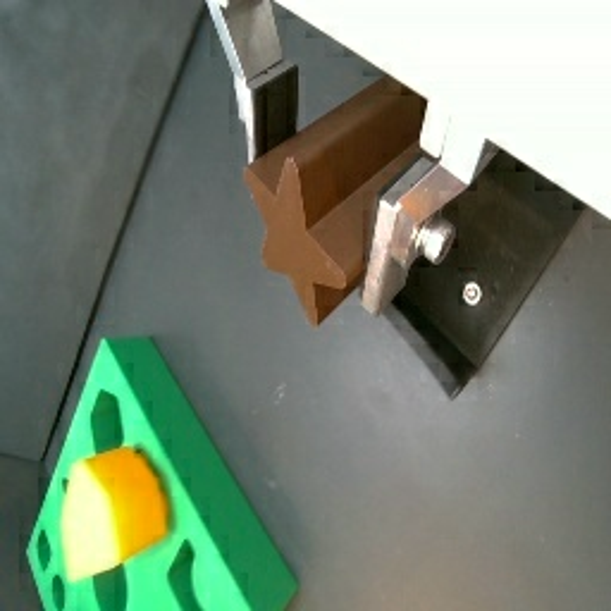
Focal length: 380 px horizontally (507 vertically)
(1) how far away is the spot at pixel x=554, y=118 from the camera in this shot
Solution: About 6.0 cm.
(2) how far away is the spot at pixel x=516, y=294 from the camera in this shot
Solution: About 20.9 cm.
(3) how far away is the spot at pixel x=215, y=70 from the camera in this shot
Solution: About 34.1 cm.
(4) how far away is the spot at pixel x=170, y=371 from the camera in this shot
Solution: About 36.5 cm.
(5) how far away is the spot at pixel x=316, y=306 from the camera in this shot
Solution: About 15.0 cm.
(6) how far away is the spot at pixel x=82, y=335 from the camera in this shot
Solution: About 43.5 cm.
